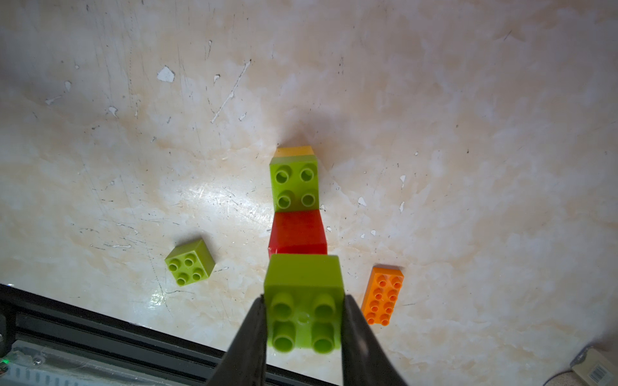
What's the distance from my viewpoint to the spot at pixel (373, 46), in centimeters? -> 17.4 cm.
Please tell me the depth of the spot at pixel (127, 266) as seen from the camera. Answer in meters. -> 0.229 m.
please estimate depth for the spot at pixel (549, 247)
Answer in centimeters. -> 23.6 cm.
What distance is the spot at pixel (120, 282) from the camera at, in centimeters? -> 23.4 cm.
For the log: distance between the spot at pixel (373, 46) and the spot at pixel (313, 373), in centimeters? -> 35.5 cm.
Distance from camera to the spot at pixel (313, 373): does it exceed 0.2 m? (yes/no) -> Yes.
